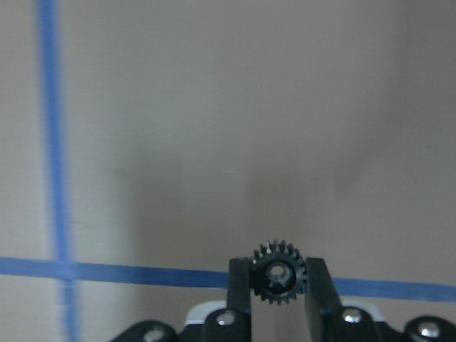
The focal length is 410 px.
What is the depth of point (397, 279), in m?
0.216
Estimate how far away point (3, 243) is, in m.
0.218
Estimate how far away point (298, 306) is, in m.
0.219
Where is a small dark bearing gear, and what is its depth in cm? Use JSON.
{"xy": [279, 272], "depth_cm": 15.3}
